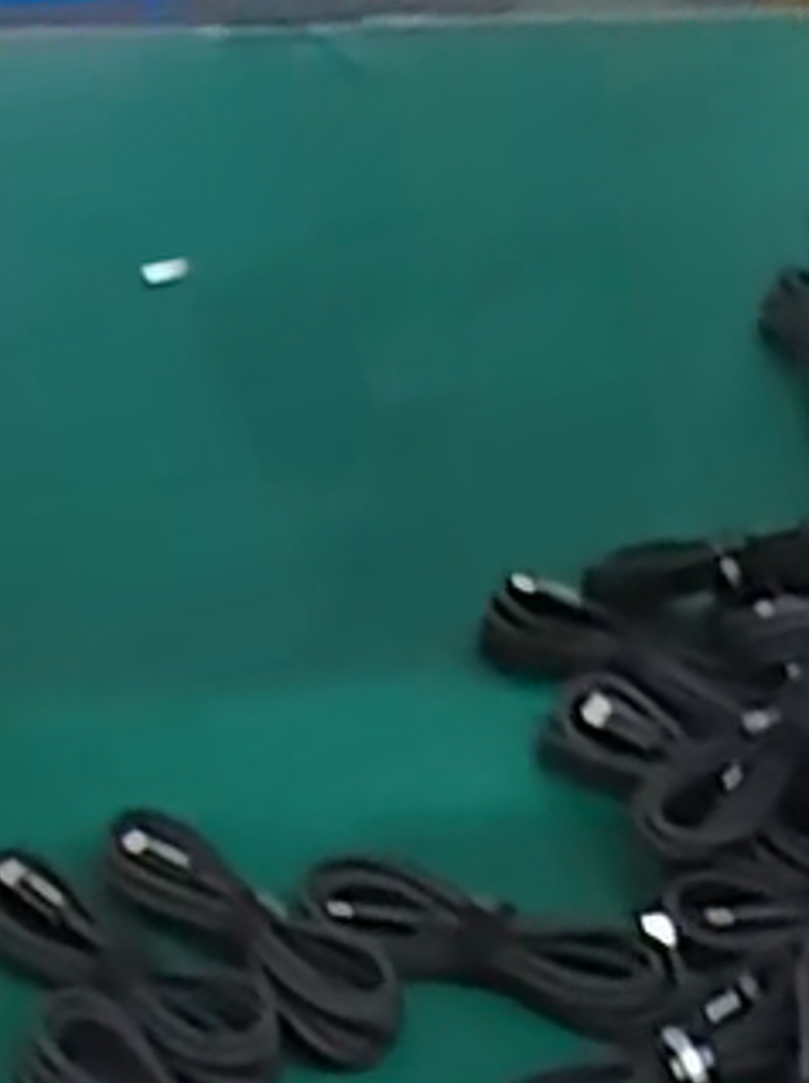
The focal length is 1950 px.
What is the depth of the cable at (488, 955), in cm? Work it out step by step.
Opposite edges: (301, 897), (677, 991)
True size ≈ 11.3 cm
Apparent size = √((677 − 301)² + (991 − 897)²) = 388 px
Depth = focal length × true size / apparent size = 1950 × 11.3 / 388 = 56.8 cm
